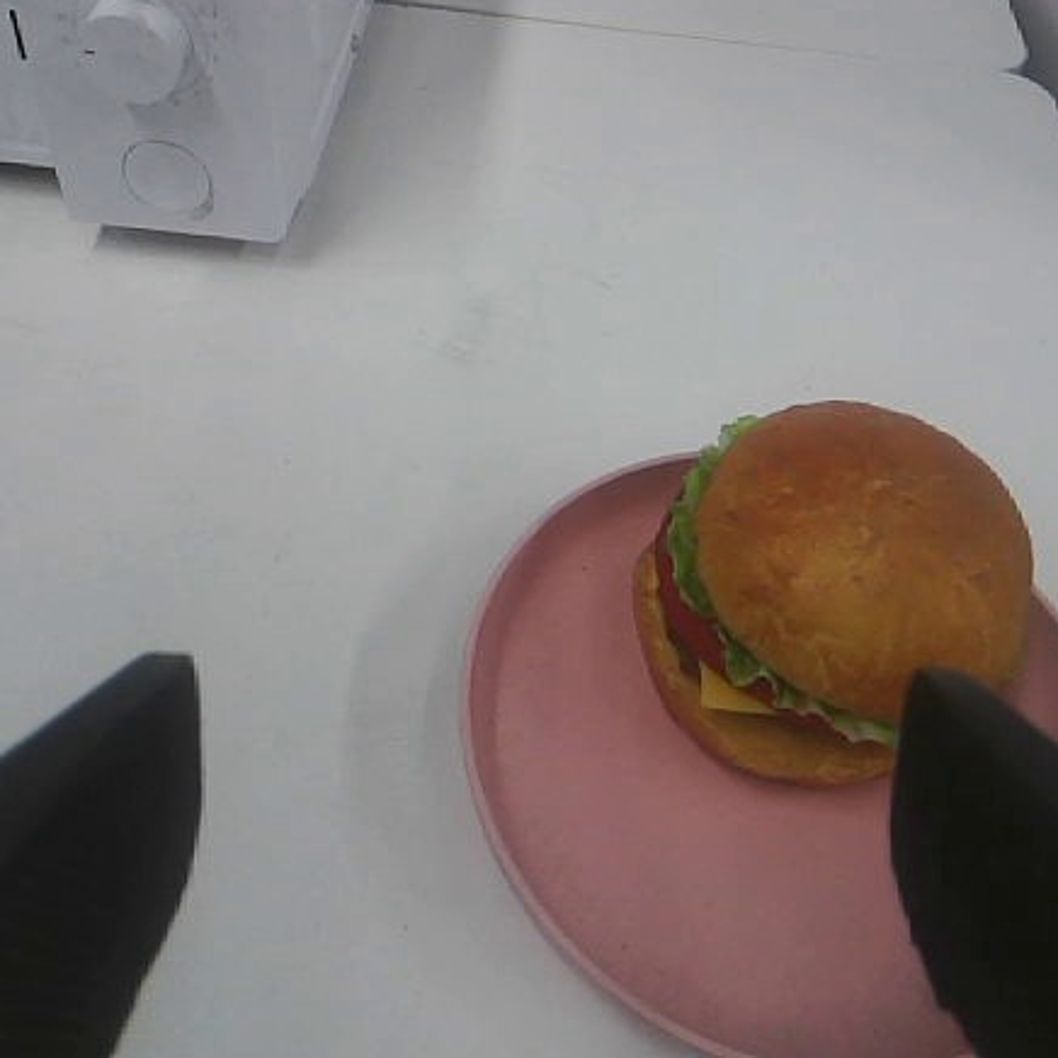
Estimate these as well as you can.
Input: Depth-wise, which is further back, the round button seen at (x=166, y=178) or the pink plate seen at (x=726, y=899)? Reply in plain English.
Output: Of the round button seen at (x=166, y=178) and the pink plate seen at (x=726, y=899), the one with the larger depth is the round button.
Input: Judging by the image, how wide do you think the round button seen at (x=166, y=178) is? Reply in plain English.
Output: For the round button seen at (x=166, y=178), the width is 3.5cm.
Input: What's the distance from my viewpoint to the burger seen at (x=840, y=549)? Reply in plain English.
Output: Looking through the camera, the burger seen at (x=840, y=549) is about 32.8cm away.
